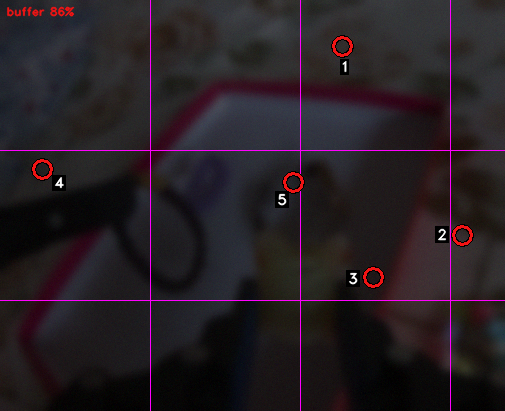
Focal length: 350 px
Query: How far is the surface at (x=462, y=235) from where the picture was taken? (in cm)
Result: 16.6 cm.
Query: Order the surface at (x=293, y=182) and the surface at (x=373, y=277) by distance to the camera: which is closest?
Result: The surface at (x=373, y=277).
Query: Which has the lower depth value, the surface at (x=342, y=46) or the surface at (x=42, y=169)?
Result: The surface at (x=342, y=46).
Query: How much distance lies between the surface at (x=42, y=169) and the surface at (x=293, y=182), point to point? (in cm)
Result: 44.9 cm.
